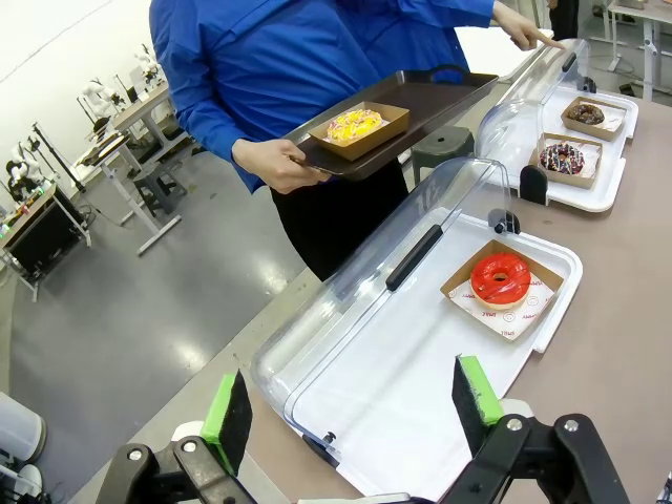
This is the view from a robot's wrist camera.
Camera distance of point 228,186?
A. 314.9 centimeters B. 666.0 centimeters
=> A
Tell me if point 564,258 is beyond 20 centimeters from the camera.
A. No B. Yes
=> B
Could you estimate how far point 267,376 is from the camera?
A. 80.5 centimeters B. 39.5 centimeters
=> B
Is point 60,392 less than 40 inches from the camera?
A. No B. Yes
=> A
